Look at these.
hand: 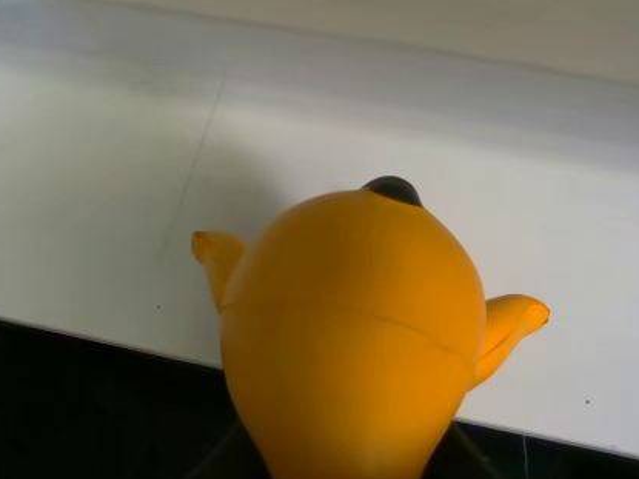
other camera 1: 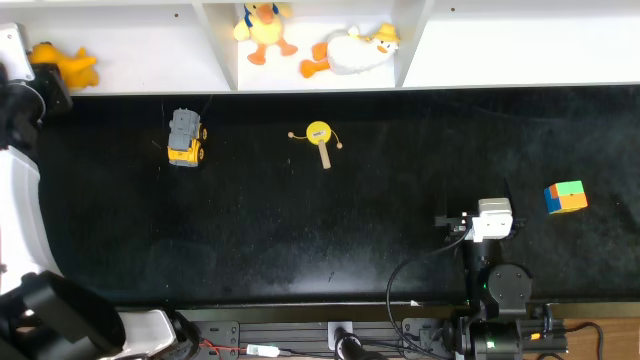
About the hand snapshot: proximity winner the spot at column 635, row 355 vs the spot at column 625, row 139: spot at column 635, row 355
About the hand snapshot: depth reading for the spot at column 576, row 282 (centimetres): 23
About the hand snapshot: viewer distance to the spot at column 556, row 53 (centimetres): 27
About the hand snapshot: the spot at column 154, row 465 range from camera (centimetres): 29
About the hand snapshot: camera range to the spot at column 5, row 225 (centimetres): 24
